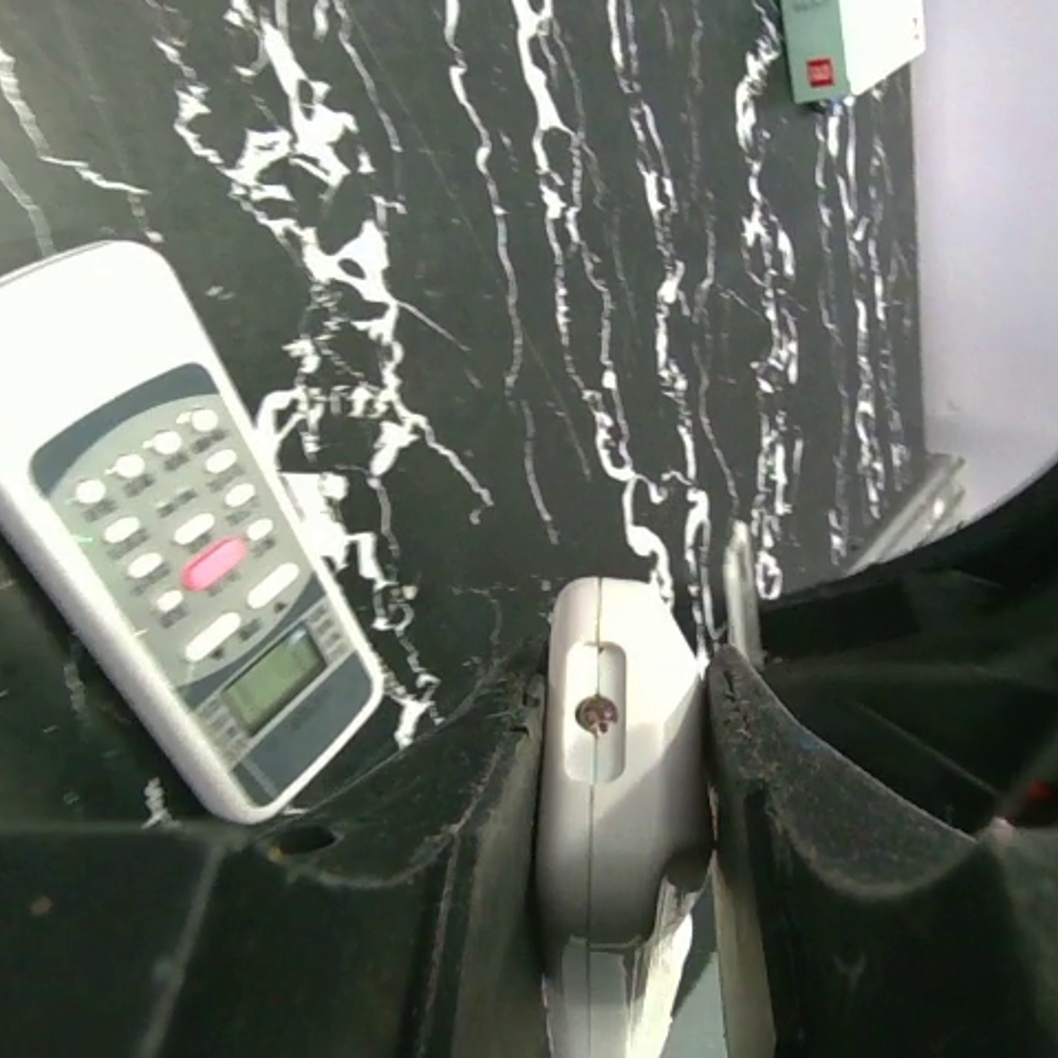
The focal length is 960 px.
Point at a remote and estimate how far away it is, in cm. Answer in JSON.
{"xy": [60, 375], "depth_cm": 18.3}
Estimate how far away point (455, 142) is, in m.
0.286
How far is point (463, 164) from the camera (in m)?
0.290
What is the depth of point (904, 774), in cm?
24.9
